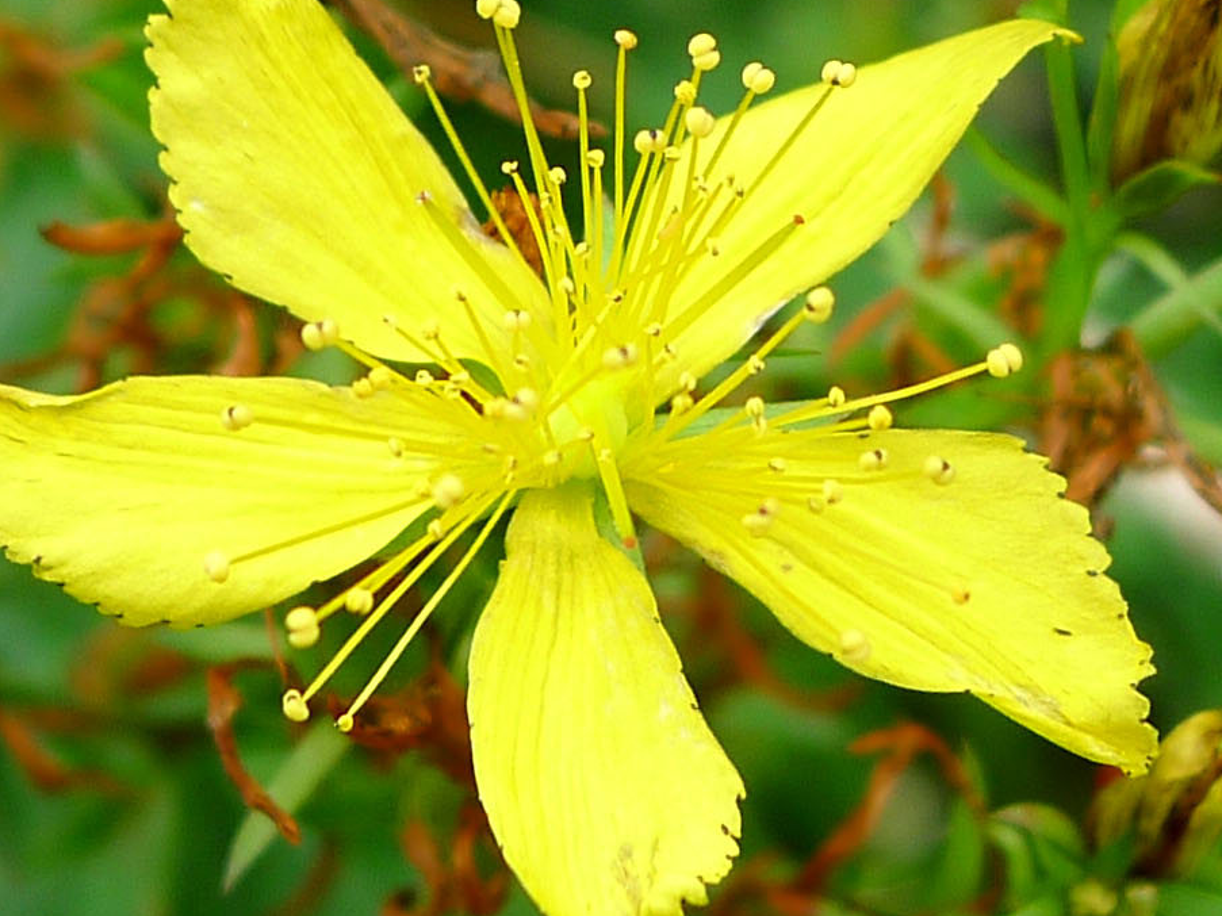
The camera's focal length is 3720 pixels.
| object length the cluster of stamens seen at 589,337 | 1.7 centimetres |
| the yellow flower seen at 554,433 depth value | 7.4 centimetres |
